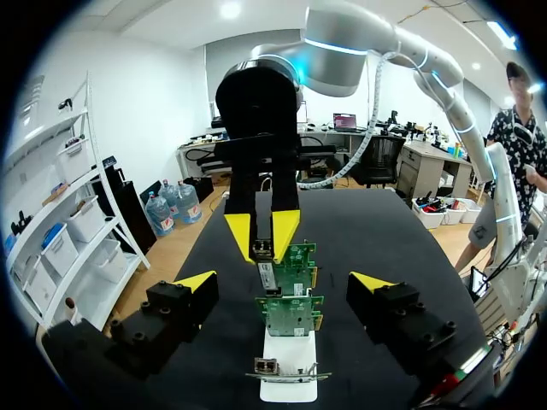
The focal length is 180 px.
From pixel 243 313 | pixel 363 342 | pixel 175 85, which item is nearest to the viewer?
pixel 363 342

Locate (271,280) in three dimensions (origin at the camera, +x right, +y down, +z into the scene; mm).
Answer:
(-9, 65, 153)

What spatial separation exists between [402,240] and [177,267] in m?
1.57

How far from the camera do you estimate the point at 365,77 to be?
2.14 metres

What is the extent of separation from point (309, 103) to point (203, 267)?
117.38 inches

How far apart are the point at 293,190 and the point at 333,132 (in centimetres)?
235.0

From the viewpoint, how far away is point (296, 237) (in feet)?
1.50

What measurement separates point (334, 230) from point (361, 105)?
2.90m

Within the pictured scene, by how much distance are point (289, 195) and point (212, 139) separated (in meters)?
2.59

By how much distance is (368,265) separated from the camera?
0.35 m

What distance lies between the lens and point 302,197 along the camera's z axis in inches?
24.95

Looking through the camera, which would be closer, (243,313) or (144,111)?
(243,313)

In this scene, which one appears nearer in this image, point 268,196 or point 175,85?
point 268,196

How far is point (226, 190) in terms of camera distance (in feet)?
8.43

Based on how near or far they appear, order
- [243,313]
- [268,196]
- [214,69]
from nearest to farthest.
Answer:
[243,313], [268,196], [214,69]

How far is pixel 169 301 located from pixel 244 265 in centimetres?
33.8

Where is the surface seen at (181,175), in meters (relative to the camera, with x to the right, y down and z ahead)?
(-1.623, -0.541, 2.558)

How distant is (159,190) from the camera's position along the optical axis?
6.062ft

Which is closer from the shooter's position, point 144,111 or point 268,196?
point 268,196

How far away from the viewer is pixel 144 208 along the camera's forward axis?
1.71m

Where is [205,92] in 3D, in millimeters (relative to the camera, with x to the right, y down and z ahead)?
(-1474, -2246, 2715)

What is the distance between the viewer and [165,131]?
2013mm

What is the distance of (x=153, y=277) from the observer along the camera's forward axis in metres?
1.18
